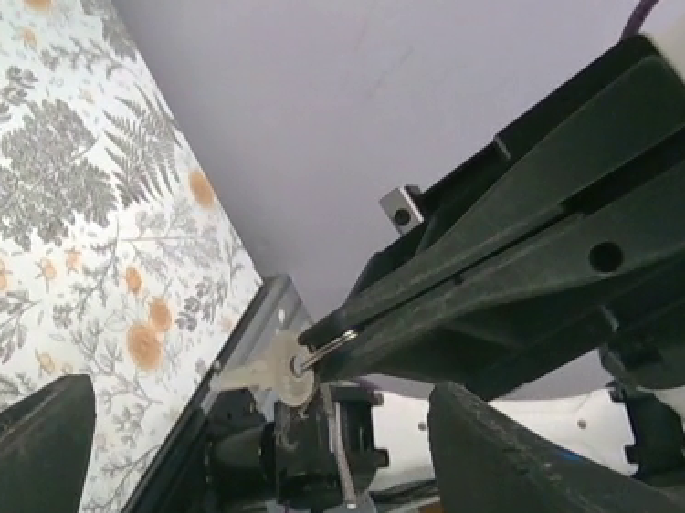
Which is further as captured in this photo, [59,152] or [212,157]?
[212,157]

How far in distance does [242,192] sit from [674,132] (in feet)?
2.00

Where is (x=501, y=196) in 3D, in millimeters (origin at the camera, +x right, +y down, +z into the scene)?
(42, -16, 199)

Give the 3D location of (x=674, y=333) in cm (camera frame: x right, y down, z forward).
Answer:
(14.0, 3.3, 31.6)

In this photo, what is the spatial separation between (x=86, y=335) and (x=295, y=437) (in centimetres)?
16.8

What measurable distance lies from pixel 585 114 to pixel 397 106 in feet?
1.71

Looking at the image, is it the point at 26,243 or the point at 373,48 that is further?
the point at 373,48

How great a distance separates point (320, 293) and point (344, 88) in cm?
23.7

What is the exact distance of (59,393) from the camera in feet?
0.41

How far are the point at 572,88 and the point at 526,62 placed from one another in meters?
0.48

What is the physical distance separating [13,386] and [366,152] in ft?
1.42

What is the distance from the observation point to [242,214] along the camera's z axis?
0.79m

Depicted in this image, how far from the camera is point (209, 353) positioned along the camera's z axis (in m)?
0.64

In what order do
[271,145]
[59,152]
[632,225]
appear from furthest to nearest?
[271,145] → [59,152] → [632,225]

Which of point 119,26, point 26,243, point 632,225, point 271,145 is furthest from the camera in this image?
point 271,145

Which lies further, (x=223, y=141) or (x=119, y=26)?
(x=223, y=141)

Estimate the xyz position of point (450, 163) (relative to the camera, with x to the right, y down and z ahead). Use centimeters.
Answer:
(10.5, -9.1, 73.3)

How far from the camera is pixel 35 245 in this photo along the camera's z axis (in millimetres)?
478

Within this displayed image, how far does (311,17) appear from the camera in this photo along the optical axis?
0.69m

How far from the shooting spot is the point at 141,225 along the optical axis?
0.60m

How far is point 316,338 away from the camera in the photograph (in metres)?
0.18

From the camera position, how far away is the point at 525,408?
0.55 m

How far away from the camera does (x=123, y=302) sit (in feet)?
1.79
